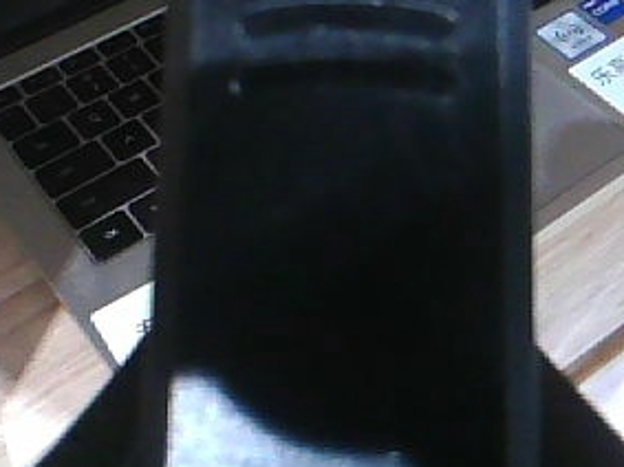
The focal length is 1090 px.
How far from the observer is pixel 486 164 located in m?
0.092

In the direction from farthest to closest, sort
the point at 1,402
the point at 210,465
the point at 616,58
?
the point at 616,58 > the point at 1,402 > the point at 210,465

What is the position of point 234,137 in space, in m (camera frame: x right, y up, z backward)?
(-0.007, 0.008, -0.091)

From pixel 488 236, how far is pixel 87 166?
1.177 feet

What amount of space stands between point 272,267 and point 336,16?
22mm

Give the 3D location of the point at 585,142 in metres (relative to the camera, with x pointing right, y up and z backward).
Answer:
(0.109, 0.036, -0.429)

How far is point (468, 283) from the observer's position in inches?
3.62

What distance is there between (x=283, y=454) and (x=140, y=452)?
13 millimetres

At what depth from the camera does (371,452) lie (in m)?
0.092

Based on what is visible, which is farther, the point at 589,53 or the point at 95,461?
the point at 589,53

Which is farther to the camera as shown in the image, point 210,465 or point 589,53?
point 589,53

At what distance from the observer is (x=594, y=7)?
1.565 ft

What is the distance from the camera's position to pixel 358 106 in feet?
0.300

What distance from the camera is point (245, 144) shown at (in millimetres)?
91

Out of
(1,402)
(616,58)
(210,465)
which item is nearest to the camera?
(210,465)

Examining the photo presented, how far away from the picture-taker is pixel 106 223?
0.416 meters

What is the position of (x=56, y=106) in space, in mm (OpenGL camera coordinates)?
(-107, 53, -455)

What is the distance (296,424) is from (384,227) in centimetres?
1.8

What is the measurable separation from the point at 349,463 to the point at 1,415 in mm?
312

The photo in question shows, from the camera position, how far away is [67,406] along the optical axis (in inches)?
15.01

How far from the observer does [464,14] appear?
92mm

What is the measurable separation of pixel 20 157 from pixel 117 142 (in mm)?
39

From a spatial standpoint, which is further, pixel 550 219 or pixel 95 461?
pixel 550 219
